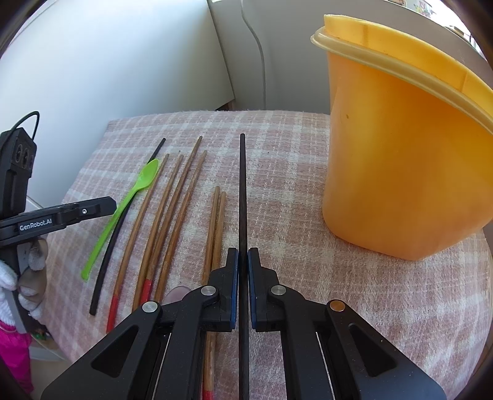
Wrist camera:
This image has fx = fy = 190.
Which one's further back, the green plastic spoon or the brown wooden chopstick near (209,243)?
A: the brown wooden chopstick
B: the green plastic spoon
B: the green plastic spoon
